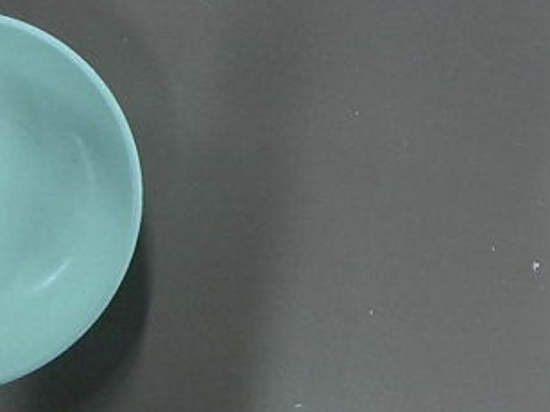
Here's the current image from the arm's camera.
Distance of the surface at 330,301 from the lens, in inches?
14.1 in
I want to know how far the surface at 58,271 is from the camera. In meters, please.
0.361 m
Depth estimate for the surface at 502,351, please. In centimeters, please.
35.2 cm
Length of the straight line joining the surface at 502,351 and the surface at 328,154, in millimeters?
112 mm
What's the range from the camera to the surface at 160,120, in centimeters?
36.2 cm
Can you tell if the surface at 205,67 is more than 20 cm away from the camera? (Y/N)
Y
